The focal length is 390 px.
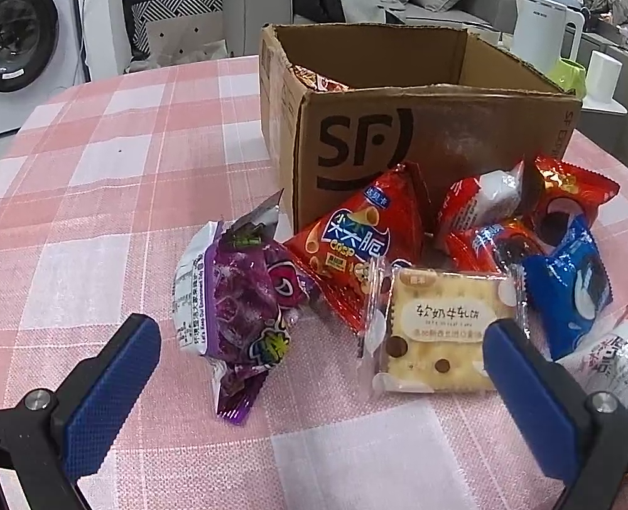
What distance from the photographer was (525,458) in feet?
0.617

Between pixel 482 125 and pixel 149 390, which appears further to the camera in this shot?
pixel 482 125

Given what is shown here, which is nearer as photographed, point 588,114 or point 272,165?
point 272,165

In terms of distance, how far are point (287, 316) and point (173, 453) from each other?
114 millimetres

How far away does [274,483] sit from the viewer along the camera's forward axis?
0.615ft

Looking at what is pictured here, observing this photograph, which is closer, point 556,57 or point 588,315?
point 588,315

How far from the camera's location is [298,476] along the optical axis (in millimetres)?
191

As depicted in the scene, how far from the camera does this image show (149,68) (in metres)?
1.996

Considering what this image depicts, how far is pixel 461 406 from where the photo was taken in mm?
218

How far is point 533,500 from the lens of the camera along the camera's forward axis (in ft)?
0.548

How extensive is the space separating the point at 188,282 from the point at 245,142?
29.0cm

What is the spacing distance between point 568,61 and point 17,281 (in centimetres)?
145.9

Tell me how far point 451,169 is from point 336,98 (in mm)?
115

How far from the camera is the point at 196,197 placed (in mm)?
361

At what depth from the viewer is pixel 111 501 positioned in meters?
0.167

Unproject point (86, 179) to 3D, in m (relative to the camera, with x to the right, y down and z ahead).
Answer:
(-0.260, -0.078, 0.378)

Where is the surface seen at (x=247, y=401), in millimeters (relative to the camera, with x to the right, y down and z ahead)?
(-40, 89, 217)
